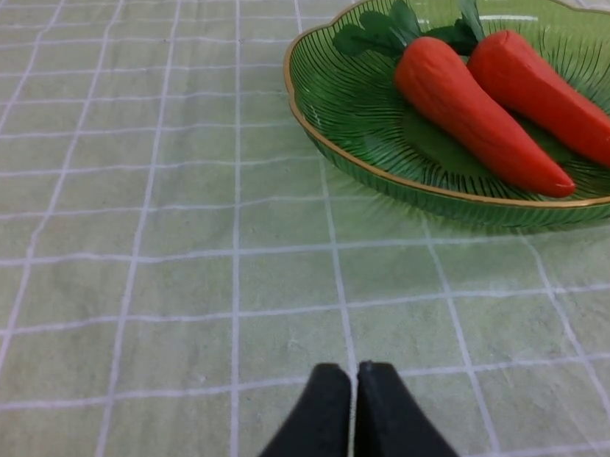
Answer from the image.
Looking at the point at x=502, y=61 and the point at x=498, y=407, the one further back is the point at x=502, y=61.
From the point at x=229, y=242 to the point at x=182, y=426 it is 10.4 cm.
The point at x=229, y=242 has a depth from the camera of 32.8 cm.
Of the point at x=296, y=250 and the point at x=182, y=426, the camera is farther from the point at x=296, y=250.
